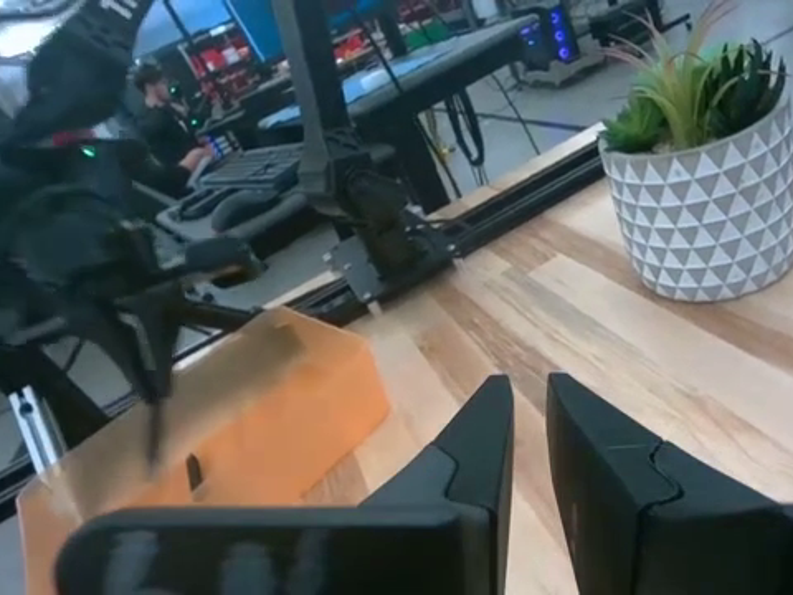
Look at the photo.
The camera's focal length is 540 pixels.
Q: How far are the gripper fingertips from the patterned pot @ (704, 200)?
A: 11.9 inches
